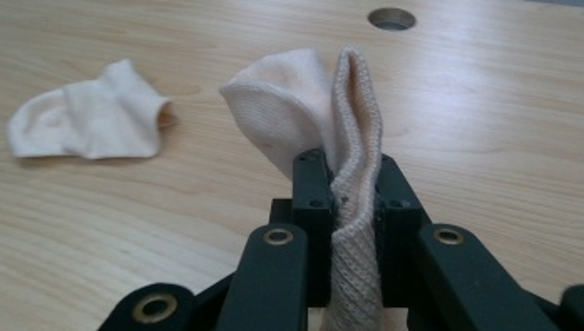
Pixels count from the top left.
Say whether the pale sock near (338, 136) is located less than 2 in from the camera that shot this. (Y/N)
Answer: N
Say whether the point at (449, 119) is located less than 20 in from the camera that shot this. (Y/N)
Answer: Y
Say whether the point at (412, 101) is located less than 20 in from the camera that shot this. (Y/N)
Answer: Y
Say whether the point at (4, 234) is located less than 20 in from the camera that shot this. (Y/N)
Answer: Y
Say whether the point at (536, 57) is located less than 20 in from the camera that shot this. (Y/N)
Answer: Y
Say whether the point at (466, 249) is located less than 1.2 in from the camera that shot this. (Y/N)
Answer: N
